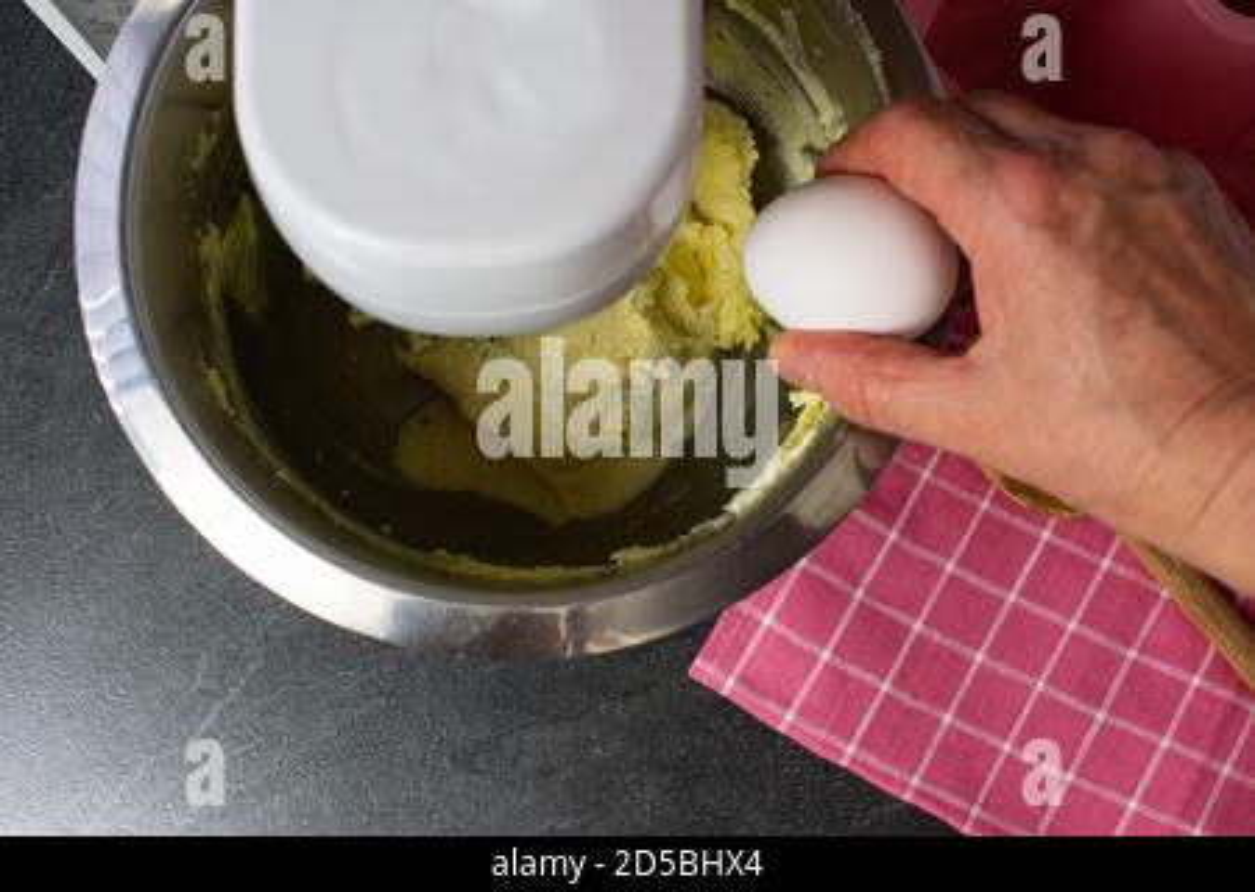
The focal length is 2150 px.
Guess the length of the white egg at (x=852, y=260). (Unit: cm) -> 5.6 cm
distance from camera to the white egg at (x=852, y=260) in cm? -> 55.9 cm
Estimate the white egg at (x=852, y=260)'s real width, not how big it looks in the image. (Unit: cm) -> 4.0 cm
